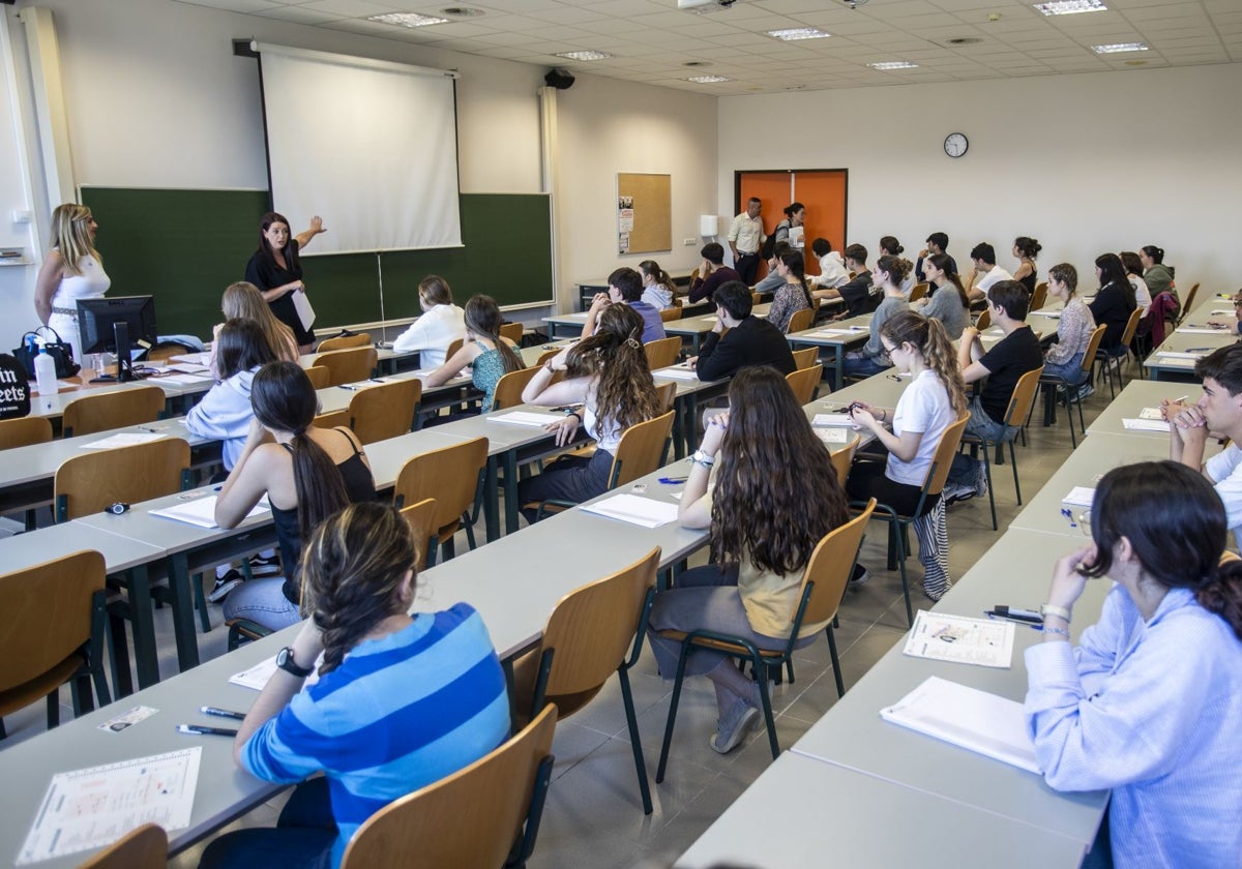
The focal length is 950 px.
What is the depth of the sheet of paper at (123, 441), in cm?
393.4
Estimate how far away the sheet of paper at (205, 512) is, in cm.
305.1
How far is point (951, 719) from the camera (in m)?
1.78
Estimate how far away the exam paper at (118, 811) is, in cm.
155.5
